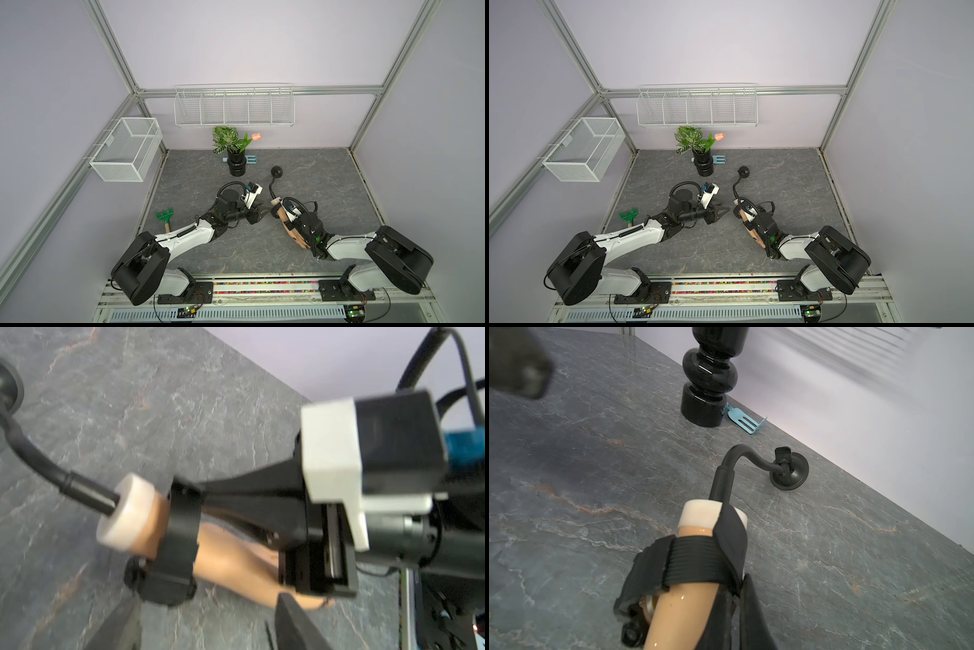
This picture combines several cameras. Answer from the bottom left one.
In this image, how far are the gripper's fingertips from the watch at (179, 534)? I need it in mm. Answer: 68
